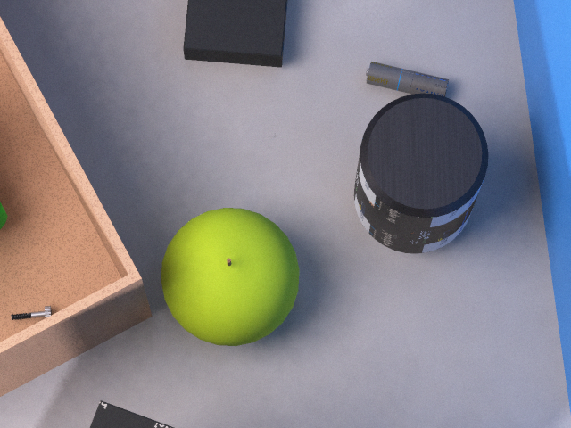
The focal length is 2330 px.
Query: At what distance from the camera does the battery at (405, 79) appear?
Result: About 4.8 feet.
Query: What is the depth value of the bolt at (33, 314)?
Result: About 4.7 feet.
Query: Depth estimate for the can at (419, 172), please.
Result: About 4.4 feet.
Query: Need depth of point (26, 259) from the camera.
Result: About 4.7 feet.
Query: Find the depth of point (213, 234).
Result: About 4.5 feet.
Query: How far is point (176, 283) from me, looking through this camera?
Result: About 4.5 feet.
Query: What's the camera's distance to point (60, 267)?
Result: About 4.7 feet.
